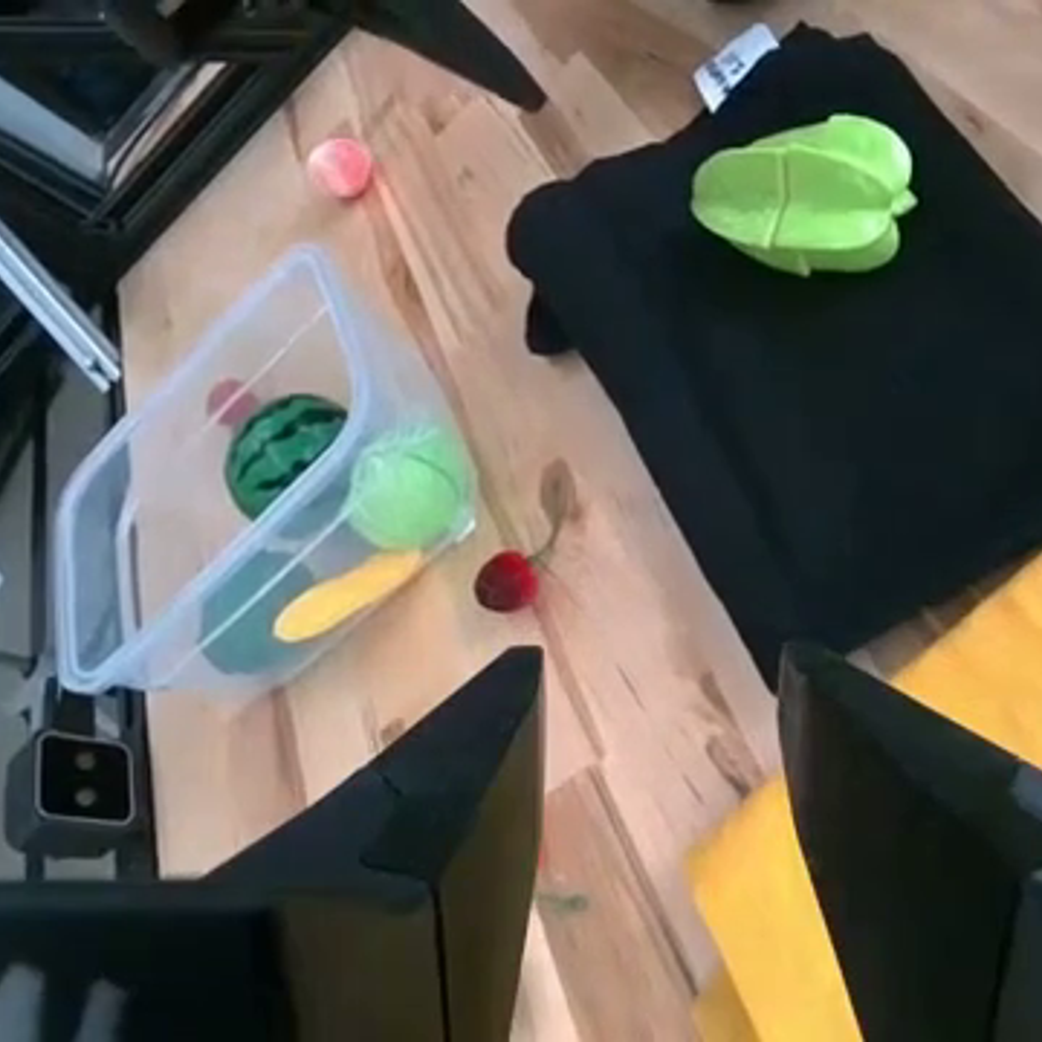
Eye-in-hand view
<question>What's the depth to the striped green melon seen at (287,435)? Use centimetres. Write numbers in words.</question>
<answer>Thirty-seven centimetres.</answer>
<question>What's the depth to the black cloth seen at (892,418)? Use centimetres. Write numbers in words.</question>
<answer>Twenty-eight centimetres.</answer>
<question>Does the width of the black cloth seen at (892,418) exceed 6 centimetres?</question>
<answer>Yes.</answer>
